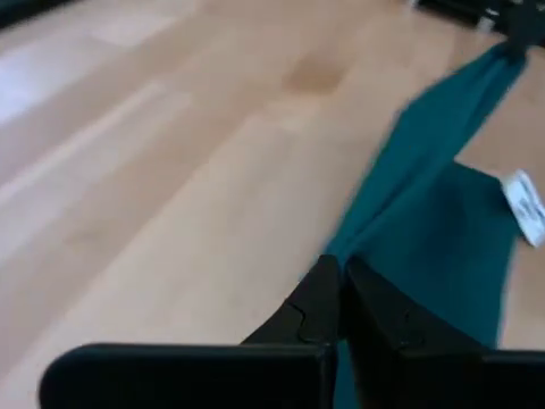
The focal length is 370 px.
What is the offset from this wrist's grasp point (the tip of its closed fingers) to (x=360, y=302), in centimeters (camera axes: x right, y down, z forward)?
(0.0, 0.1, -3.1)

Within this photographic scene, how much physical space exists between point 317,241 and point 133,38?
27.4cm

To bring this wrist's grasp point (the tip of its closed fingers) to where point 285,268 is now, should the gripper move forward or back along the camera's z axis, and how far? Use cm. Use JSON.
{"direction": "forward", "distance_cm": 11.8}

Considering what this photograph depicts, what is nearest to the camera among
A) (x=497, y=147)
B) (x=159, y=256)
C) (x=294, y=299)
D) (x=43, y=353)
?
(x=294, y=299)

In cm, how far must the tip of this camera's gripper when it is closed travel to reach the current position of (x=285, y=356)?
7.6

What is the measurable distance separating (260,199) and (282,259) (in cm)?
4.9

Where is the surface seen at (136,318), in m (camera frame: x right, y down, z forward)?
(-0.071, 0.060, 0.199)

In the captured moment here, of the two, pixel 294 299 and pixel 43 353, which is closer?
pixel 294 299

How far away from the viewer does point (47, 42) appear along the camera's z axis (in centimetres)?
34.2

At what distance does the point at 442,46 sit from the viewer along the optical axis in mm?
436

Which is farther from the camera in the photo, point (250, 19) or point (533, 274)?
point (250, 19)

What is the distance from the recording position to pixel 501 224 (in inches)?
10.39

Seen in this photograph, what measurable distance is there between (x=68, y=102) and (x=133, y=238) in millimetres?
140

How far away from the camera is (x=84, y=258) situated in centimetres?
21.8

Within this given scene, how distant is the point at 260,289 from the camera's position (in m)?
0.216

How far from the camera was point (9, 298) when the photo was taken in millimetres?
201

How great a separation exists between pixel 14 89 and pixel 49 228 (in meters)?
0.142

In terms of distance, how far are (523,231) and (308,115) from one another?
0.196m

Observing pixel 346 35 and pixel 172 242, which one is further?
pixel 346 35

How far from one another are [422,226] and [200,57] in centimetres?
25.5

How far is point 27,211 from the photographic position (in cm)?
23.3

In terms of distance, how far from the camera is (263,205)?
25.5 centimetres

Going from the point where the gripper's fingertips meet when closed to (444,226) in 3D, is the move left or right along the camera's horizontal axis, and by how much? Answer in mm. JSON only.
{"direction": "right", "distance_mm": 106}

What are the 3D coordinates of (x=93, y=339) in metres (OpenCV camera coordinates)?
(-0.090, 0.068, 0.191)

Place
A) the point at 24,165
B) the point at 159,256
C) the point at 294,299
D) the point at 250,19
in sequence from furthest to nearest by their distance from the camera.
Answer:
the point at 250,19
the point at 24,165
the point at 159,256
the point at 294,299

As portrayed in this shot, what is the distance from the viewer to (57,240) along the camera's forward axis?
0.223 m

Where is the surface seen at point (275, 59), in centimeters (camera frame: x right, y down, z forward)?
(0.3, -14.5, 37.0)
